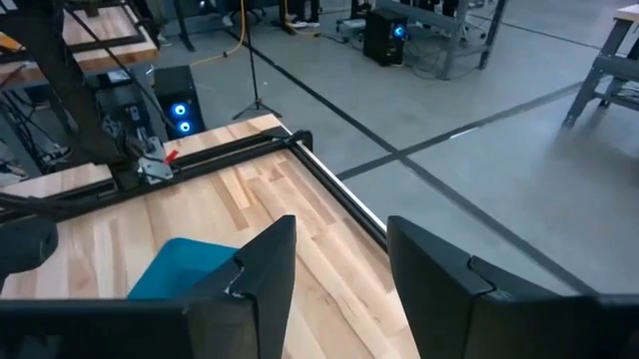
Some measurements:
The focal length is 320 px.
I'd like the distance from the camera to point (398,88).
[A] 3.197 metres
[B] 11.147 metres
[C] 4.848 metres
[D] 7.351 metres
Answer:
[A] 3.197 metres
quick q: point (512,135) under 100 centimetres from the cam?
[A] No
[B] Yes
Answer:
[A] No
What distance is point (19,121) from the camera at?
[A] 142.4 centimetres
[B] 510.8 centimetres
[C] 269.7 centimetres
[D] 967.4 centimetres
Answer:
[A] 142.4 centimetres
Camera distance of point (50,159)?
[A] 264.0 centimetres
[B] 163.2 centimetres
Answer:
[B] 163.2 centimetres
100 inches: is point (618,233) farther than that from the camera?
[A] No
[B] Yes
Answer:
[A] No
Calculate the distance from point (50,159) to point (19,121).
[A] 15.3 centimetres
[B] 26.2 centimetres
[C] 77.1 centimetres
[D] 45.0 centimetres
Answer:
[B] 26.2 centimetres
